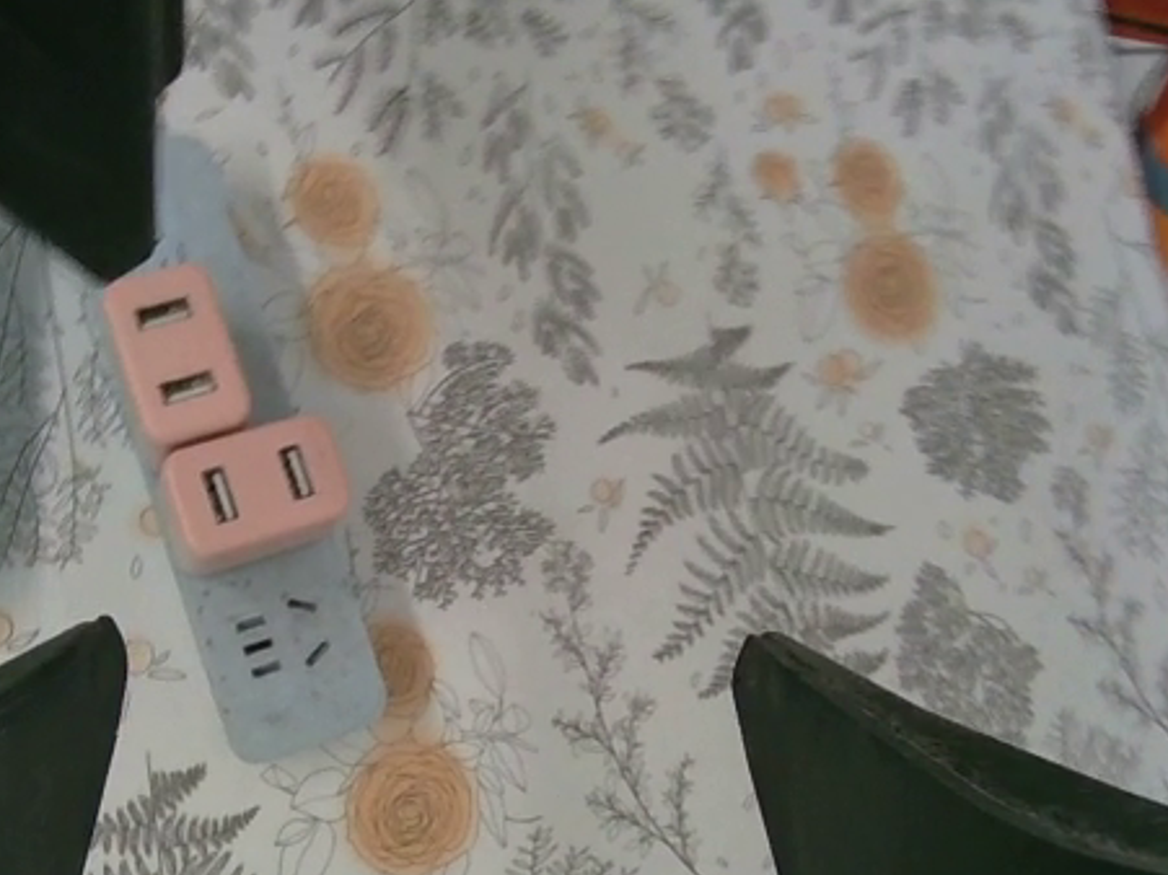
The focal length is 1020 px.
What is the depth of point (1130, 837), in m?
0.07
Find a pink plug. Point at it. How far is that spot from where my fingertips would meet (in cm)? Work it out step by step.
Where the fingertips would meet: at (428, 652), depth ≈ 14.9 cm
Pink plug: at (185, 381), depth ≈ 23.5 cm
Ahead = object depth - fingertip depth = 23.5 - 14.9 = 8.6 cm
Right of the fingertips ≈ -5.7 cm
Down from the fingertips ≈ -5.1 cm
Total distance = √(ahead² + right² + down²) = √(8.6² + (-5.7)² + (-5.1)²) = 11.5 cm
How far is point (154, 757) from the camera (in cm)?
28.7
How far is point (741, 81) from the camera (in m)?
0.37
